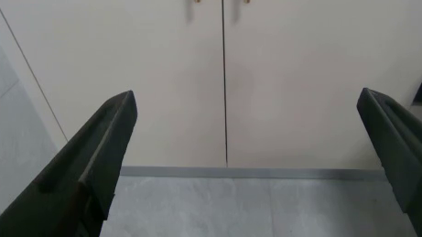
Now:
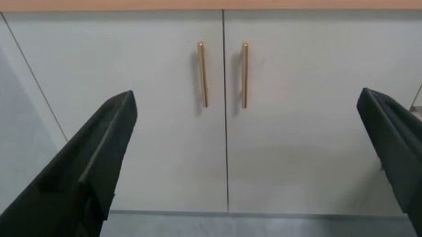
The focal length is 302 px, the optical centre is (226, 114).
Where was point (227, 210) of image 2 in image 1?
[226, 164]
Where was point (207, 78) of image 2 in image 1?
out of view
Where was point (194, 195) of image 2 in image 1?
[187, 143]
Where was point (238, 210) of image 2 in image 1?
[239, 165]
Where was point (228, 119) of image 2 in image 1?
[226, 27]
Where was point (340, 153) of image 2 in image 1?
[364, 79]
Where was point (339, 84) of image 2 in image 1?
out of view
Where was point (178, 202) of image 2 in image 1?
[168, 153]
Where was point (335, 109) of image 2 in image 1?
[360, 10]
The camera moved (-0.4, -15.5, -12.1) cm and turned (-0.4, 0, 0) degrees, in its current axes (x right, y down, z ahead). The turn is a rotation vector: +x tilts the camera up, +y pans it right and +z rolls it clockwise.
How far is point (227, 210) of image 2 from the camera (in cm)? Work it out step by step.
Same point in image 1: (226, 164)
Lens distortion: small
With the camera's turn undone = (226, 164) rotated by (0.4, 0, 0) degrees = (226, 162)
Shift in y = 162 - 210 = -48 px
Pixels from centre = 162 - 114 = 48 px
Depth = (focal length * move down - pixels from centre * move ahead) / shift = (302 * (-15.5) - 48 * (-12.1)) / (-48) = (-4681 - (-580.8)) / (-48) = -4100.2 / (-48) = 85.4 cm
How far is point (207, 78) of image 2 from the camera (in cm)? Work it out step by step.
Same point in image 1: out of view, so can't triangulate
Depth by eye: about 54.3 cm
